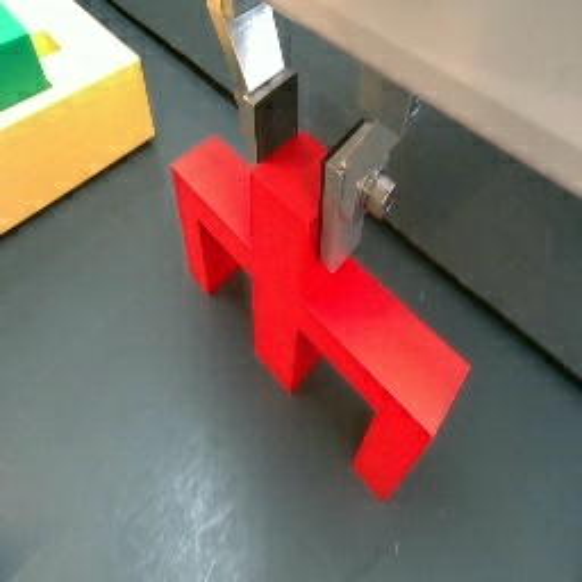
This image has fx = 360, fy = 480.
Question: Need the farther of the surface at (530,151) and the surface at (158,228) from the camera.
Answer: surface at (158,228)

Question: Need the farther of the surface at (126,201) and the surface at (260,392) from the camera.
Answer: surface at (126,201)

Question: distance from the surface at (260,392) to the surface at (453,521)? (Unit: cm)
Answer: 11.0

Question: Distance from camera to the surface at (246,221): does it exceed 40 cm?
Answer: no

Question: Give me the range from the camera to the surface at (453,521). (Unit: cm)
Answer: 17.4

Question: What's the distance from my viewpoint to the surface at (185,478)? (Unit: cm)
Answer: 17.7

